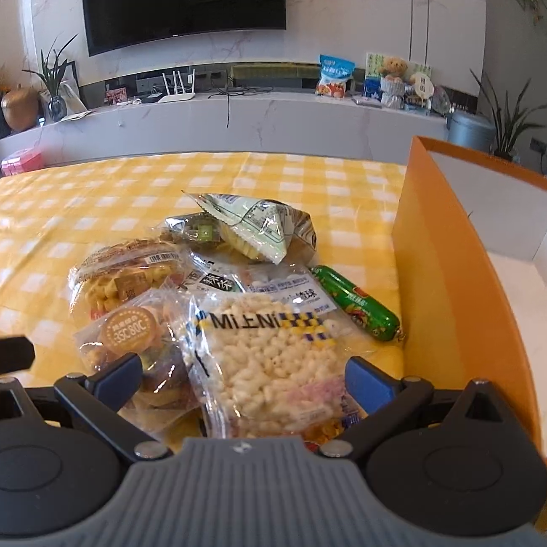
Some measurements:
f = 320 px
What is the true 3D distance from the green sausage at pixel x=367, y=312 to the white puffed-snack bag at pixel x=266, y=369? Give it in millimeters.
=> That's roughly 119 millimeters.
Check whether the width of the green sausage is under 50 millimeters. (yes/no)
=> yes
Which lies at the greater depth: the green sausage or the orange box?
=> The farther one is the orange box.
